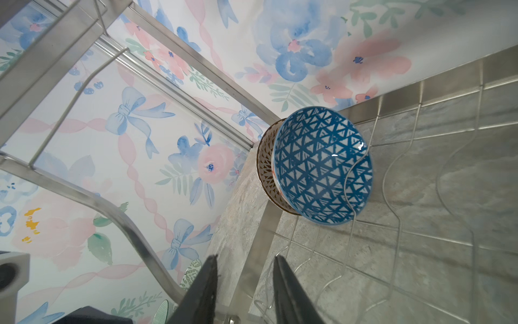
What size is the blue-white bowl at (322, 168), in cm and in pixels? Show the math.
Actual size ≈ 11.7 cm
Opposite edges: (305, 108), (340, 223)
Size in the image = √((340 - 305)² + (223 - 108)²) = 120 px
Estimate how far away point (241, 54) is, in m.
0.366
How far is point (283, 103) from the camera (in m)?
0.430
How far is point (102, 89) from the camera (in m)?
0.517
